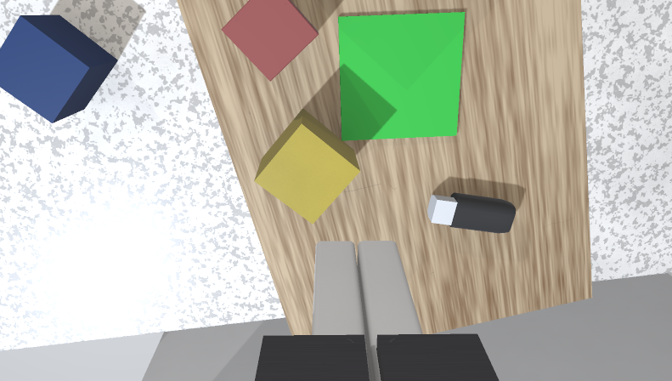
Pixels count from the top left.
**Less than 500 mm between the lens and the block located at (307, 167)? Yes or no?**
Yes

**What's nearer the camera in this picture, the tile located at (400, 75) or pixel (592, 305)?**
The tile located at (400, 75)

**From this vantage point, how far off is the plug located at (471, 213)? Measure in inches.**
11.5 in

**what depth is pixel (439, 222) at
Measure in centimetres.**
29.5 cm

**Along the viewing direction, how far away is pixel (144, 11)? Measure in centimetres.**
25.7 cm

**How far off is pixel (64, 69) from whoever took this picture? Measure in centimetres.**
23.0 cm

